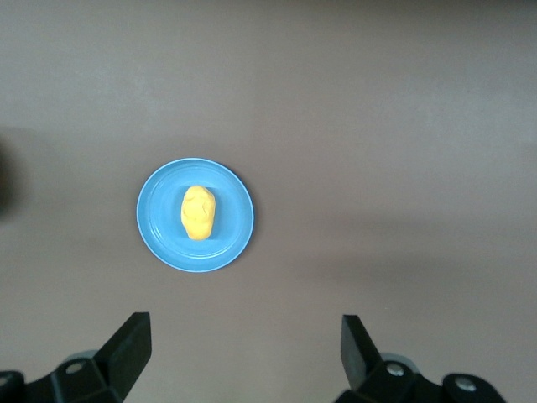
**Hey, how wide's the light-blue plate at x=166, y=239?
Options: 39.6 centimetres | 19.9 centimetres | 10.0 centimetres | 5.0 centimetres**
19.9 centimetres

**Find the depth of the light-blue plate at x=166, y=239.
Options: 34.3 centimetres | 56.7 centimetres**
56.7 centimetres

